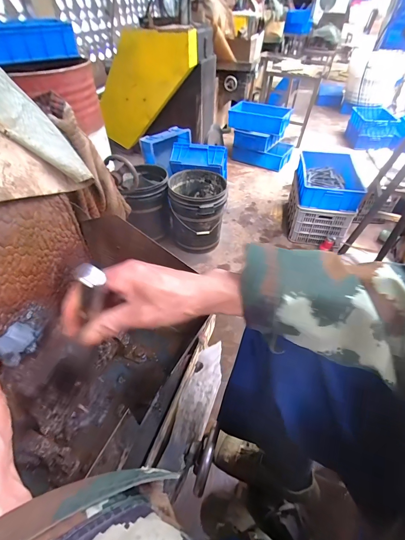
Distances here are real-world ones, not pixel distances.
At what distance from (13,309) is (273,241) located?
73.08 inches

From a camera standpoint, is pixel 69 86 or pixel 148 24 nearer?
pixel 69 86

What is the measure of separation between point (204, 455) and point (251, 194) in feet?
7.729

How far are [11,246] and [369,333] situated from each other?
480 mm

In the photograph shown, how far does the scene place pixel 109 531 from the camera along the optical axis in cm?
16.9

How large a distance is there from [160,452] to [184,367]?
12.7 centimetres

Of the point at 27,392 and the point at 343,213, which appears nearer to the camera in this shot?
the point at 27,392

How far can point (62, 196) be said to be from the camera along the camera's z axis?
49.3 centimetres

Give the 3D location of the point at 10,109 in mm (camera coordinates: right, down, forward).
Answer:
(-296, -247, 430)

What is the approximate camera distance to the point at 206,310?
0.931ft

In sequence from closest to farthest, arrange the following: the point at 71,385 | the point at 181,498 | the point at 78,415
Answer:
the point at 71,385
the point at 78,415
the point at 181,498

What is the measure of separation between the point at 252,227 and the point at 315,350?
6.303 ft

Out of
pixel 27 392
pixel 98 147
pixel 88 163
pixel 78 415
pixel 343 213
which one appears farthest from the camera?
pixel 98 147

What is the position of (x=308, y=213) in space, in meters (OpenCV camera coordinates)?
(0.698, -0.371, 1.838)

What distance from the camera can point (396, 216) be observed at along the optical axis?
1.676m

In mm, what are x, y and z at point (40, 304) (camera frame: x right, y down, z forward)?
(-287, 62, 495)

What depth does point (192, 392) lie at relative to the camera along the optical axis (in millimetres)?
519

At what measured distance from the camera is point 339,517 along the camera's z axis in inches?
22.31

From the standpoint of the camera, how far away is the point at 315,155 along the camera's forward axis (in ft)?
6.600

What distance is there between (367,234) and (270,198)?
2.756 ft

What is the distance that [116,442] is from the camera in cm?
31.6

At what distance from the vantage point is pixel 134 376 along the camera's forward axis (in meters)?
0.534

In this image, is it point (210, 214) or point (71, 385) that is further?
point (210, 214)
